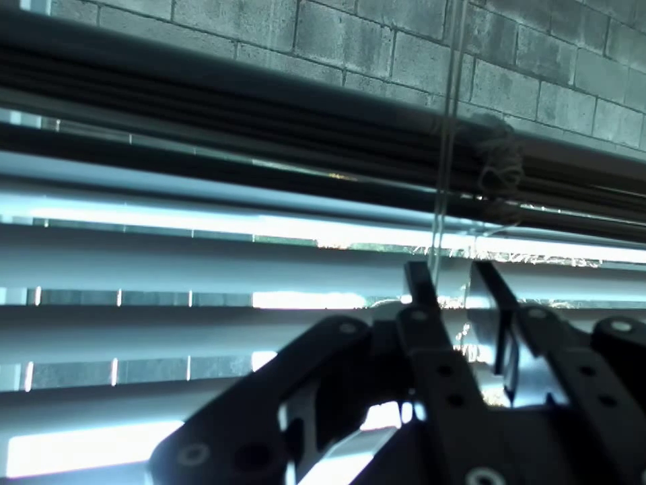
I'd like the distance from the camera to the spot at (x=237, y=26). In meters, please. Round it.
1.62 m
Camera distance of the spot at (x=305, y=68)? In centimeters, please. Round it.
172 cm
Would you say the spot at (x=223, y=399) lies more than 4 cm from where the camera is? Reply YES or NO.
YES
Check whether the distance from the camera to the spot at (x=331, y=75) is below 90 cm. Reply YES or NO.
NO
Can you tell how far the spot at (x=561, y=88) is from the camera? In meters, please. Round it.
2.24 m
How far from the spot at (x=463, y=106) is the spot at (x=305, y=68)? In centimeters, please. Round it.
71 cm
